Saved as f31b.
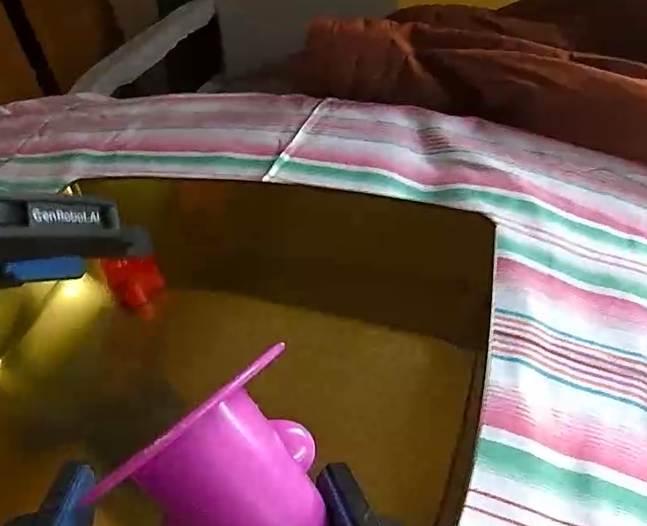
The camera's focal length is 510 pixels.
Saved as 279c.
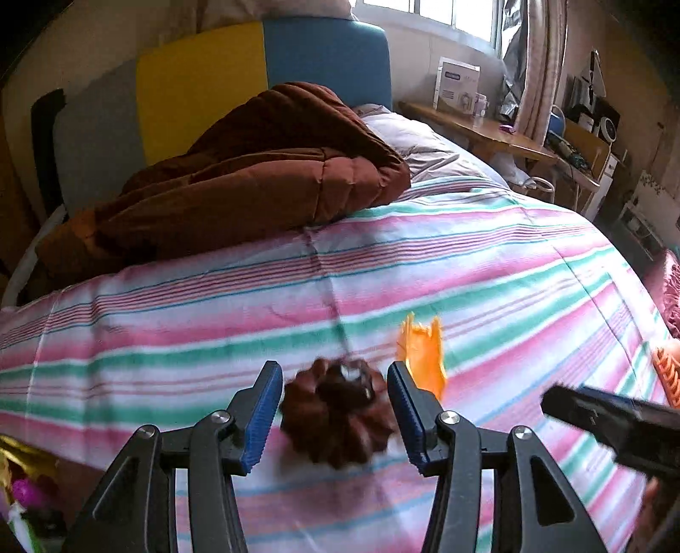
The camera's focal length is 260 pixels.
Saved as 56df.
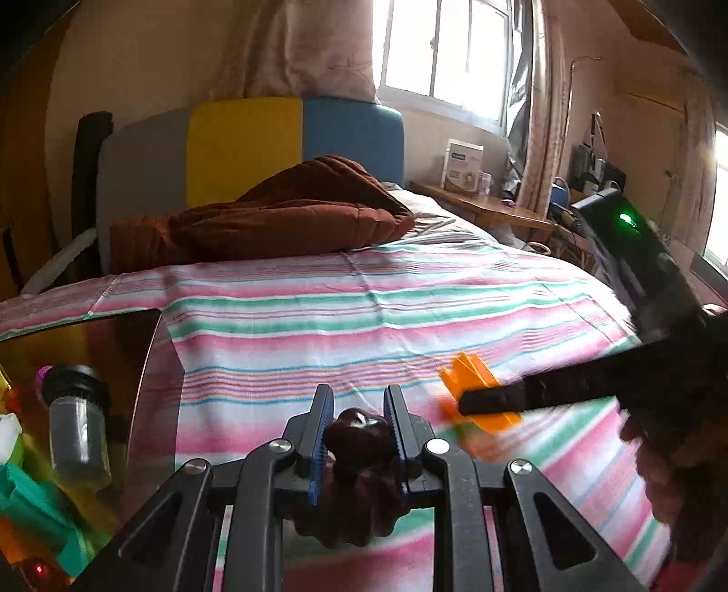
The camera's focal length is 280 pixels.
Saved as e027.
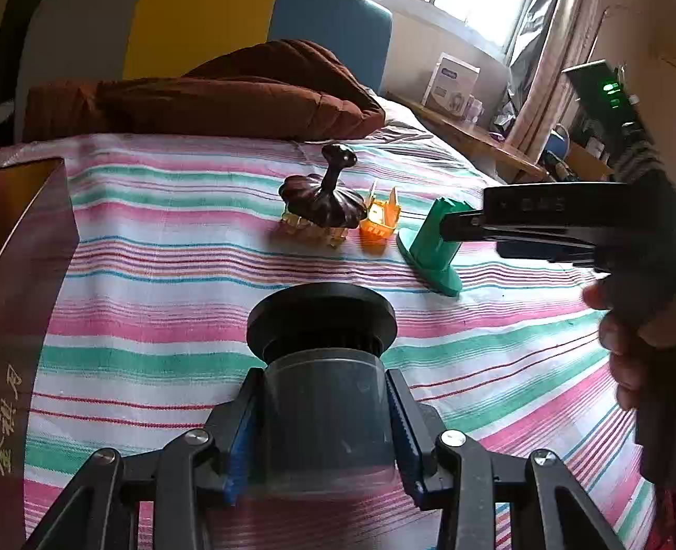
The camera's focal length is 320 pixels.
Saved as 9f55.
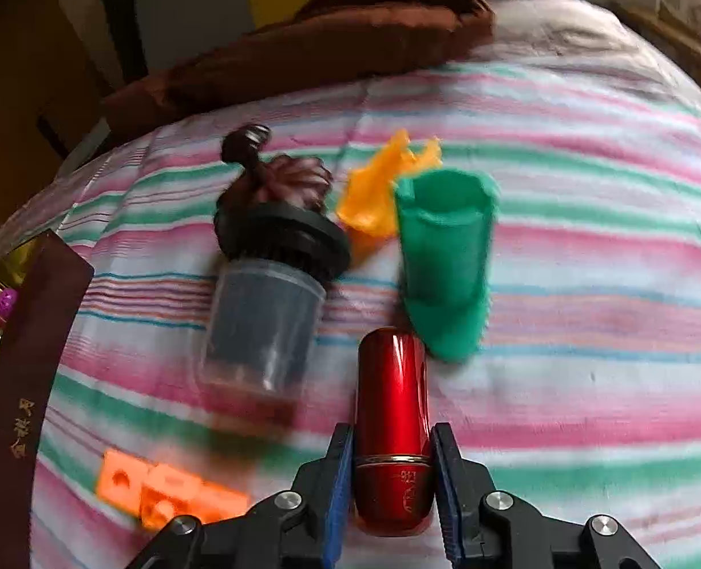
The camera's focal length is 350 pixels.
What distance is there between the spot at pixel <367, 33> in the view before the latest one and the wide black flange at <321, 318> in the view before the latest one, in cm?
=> 99.4 cm.
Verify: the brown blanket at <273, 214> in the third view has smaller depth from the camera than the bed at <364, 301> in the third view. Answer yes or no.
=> No.
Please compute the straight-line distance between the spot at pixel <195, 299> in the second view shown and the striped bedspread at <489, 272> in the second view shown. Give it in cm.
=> 27.5 cm.
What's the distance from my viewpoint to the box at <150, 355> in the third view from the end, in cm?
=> 12.2 cm.
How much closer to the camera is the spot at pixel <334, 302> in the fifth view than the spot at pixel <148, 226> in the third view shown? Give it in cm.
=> 15.3 cm.
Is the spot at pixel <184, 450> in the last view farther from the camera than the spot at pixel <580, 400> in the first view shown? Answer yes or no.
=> No.
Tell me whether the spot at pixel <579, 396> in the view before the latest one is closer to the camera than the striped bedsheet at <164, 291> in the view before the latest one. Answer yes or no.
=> No.
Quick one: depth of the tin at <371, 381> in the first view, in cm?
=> 23.8 cm.
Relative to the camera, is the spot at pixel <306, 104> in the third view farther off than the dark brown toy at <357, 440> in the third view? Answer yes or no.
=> Yes.
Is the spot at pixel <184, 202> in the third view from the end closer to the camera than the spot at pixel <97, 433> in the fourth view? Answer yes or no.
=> No.
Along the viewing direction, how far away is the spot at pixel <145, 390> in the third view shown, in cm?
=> 10.7 cm.
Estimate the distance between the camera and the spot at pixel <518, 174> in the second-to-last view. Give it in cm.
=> 107.6 cm.
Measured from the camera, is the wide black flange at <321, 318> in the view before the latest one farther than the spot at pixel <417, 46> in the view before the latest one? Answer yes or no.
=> No.
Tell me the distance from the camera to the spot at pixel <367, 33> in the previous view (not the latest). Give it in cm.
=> 75.9 cm.
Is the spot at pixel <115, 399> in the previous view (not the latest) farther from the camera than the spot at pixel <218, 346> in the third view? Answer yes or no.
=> No.
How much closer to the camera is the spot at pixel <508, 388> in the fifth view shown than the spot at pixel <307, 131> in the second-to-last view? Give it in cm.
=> 23.7 cm.
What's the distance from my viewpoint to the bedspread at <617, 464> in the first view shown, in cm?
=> 19.6 cm.
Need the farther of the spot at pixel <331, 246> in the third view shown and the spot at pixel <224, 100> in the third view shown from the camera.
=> The spot at pixel <224, 100> in the third view shown.
